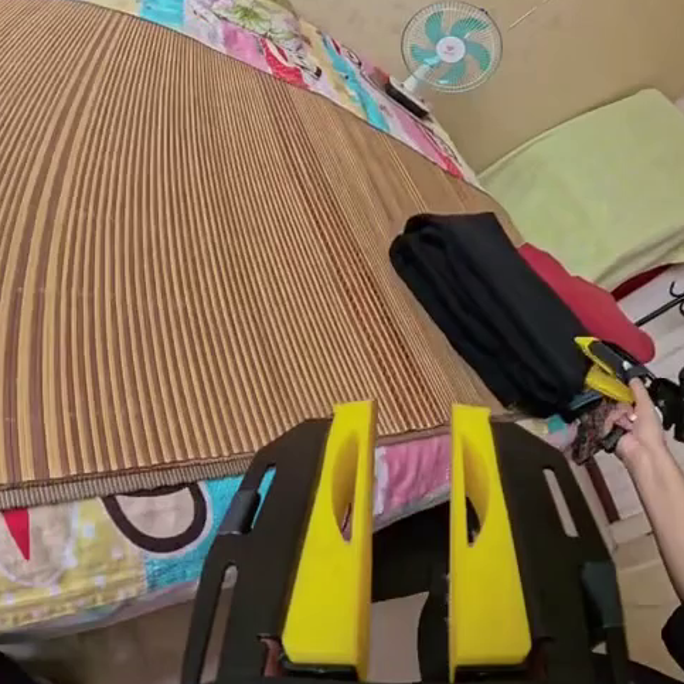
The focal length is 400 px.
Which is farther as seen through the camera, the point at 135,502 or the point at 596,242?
the point at 596,242

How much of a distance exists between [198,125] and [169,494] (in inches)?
19.42

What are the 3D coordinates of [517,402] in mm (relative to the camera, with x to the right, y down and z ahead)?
(277, 92, 582)

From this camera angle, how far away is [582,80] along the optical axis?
63.90 inches

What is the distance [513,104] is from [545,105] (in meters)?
0.20

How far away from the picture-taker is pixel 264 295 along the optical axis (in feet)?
1.36

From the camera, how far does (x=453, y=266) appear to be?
56.7 cm

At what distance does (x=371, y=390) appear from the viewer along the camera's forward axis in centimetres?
42.5

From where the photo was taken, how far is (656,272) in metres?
1.82

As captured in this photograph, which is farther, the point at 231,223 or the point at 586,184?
the point at 586,184

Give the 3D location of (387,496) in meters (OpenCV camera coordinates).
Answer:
(0.044, 0.156, 0.382)

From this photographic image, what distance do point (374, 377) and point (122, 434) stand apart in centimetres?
27.1

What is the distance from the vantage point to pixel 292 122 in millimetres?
710

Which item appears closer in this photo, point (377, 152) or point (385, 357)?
point (385, 357)

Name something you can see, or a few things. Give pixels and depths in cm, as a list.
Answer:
- ribbed straw mat (101, 217): 33.7 cm
- bed (87, 285): 29.4 cm

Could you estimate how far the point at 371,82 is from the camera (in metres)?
1.30

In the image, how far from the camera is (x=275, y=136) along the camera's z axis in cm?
63.5

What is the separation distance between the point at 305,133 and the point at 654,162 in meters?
1.96
